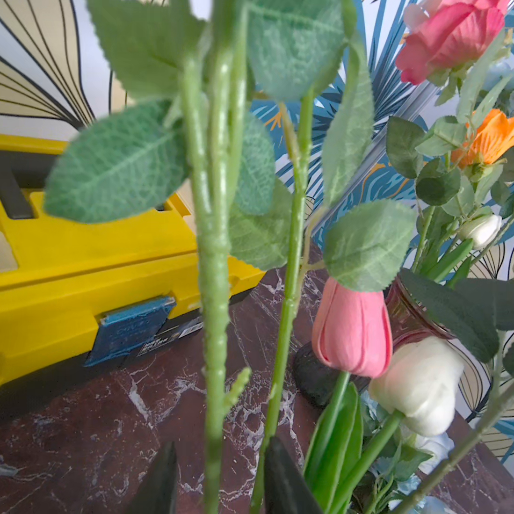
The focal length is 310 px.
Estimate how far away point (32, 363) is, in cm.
18.9
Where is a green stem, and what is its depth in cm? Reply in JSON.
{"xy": [382, 437], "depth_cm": 14.7}
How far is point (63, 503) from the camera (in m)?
0.268
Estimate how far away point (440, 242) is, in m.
0.387
